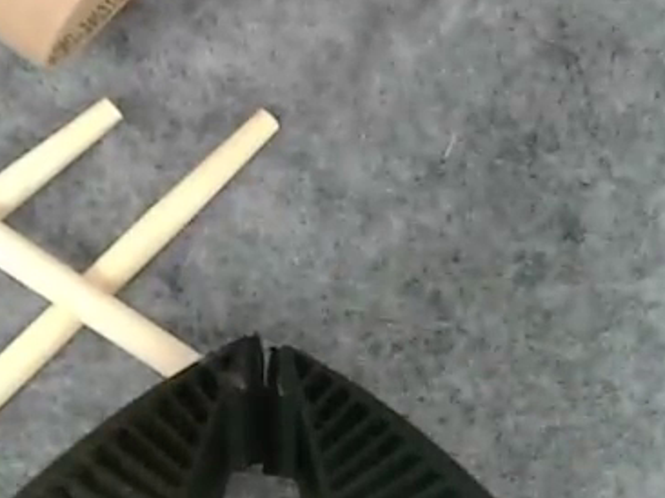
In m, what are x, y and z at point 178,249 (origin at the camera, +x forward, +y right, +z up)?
(0.138, -0.026, 0.000)

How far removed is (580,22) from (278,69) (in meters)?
0.058

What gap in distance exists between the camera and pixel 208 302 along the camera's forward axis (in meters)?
0.139

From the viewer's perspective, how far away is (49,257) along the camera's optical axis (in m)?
0.131

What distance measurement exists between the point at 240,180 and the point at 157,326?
0.028 metres

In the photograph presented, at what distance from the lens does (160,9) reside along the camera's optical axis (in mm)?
138

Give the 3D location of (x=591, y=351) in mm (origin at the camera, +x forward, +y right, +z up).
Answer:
(153, 47, -19)

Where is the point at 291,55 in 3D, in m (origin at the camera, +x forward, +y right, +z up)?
(0.143, -0.007, 0.034)

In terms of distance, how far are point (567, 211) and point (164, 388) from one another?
8.2cm

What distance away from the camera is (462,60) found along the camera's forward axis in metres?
0.149

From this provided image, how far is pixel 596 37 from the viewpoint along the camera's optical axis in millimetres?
155

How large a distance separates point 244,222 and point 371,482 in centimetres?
5.5

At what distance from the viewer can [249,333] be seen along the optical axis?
140 mm

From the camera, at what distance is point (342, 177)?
144 millimetres

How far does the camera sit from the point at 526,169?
0.151 meters

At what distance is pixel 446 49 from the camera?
5.86 inches

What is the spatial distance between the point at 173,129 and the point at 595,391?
0.089m

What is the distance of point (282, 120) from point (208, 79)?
0.015 meters
